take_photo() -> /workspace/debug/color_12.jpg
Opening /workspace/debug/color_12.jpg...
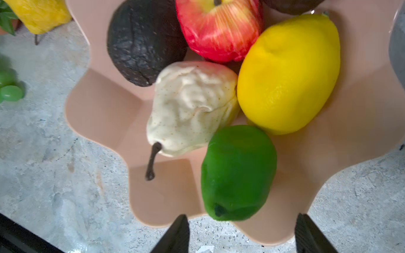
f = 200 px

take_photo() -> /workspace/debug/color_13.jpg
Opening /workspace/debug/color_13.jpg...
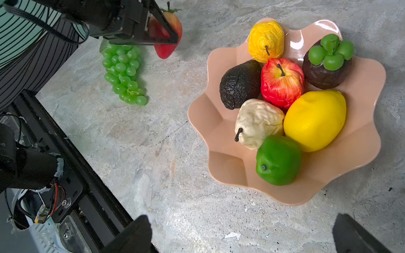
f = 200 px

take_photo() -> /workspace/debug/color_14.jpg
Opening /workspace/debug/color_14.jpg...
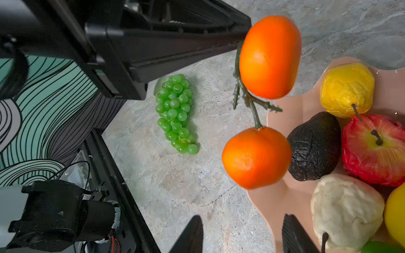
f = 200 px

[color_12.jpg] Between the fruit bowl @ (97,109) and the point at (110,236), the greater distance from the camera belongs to the point at (110,236).
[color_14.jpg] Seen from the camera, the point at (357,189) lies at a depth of 6.3 inches.
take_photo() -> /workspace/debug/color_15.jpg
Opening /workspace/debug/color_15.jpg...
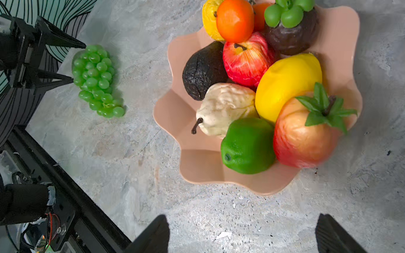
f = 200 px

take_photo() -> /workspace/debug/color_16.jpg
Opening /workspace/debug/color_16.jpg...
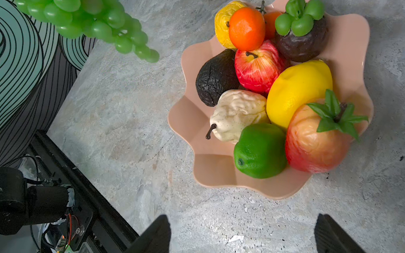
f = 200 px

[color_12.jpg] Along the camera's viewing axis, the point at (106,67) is 7.5 inches out.
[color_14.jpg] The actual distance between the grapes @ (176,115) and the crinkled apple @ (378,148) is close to 13.0 inches.
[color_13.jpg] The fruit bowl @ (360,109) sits 8.3 inches from the camera.
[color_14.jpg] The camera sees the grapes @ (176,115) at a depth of 16.2 inches.
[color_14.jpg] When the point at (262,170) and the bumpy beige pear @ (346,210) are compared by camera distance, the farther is the bumpy beige pear @ (346,210).
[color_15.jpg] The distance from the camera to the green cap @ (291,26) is 6.9 inches.
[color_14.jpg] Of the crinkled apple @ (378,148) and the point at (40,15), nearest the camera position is the point at (40,15).
